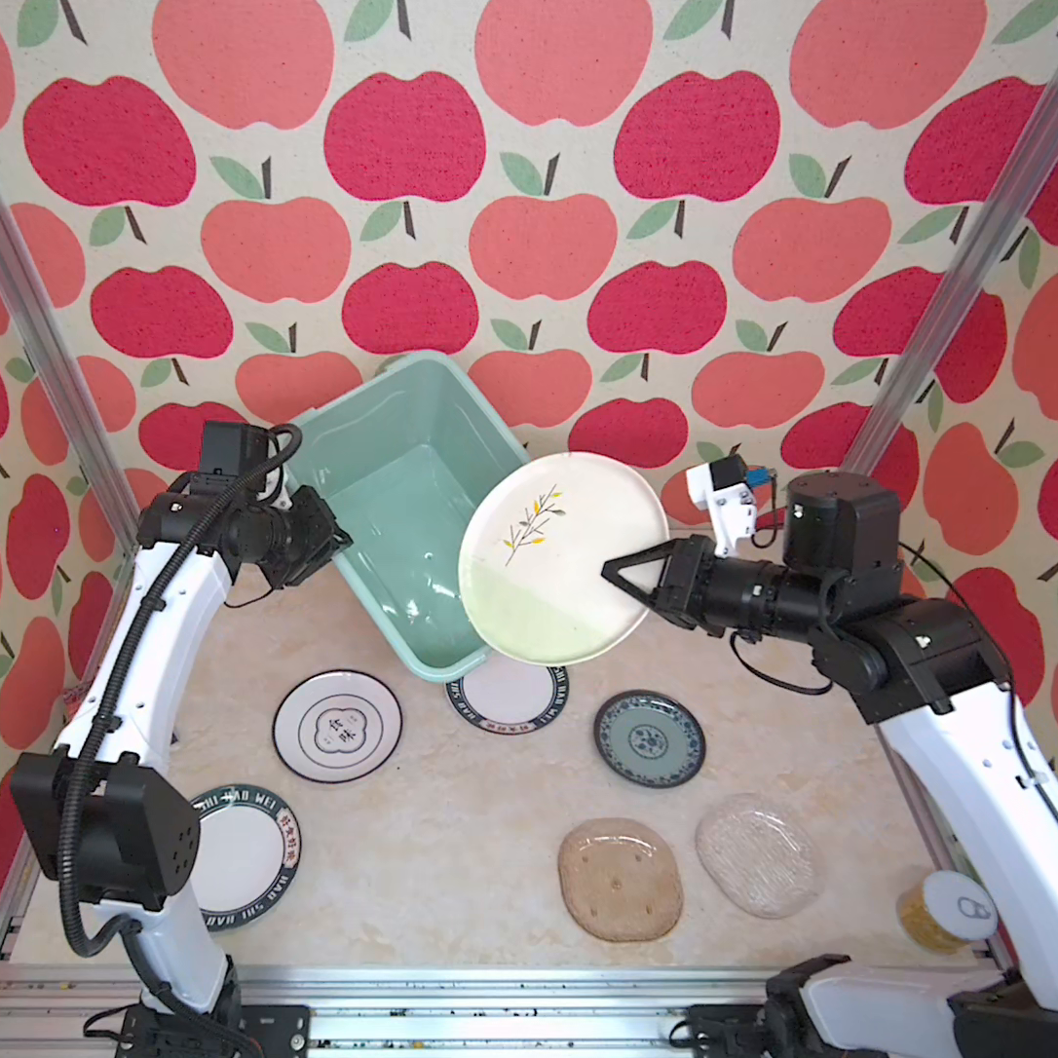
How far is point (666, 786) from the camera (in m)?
0.935
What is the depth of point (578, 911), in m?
0.840
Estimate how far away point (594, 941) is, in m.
0.814
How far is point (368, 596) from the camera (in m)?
0.787
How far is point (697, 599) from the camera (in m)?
0.566
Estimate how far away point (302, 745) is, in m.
0.980
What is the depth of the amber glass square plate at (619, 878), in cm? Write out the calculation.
Edge pixels: (619, 816), (619, 940)
Physical span ≈ 14.1 cm
Span in pixels = 940 - 816 = 124 px
Focal length ≈ 710 px
Distance from the camera = focal length × physical span / span in pixels = 710 × 14.1 / 124 = 80.7 cm
